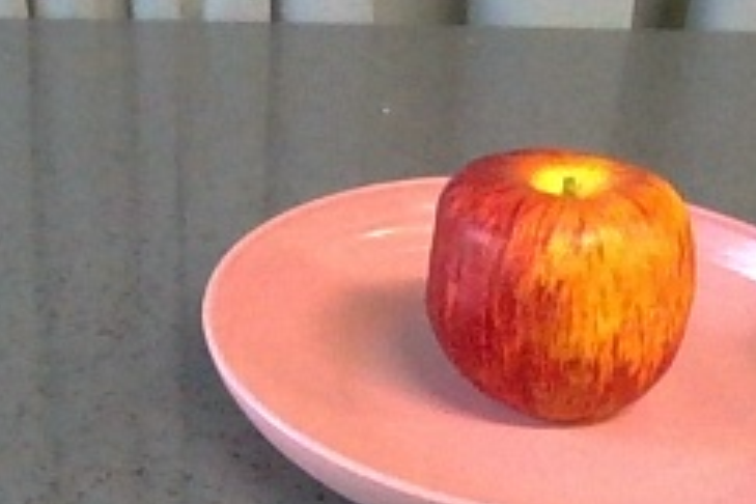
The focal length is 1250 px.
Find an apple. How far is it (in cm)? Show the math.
Location: (561, 272)
Edge pixels: (537, 419), (581, 155)
Span in pixels = √((581 - 537)² + (419 - 155)²) = 268 px
Physical span ≈ 6.8 cm
Distance from the camera = focal length × physical span / span in pixels = 1250 × 6.8 / 268 = 31.7 cm
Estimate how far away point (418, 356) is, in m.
0.362
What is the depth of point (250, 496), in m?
0.310
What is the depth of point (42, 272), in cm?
42.5
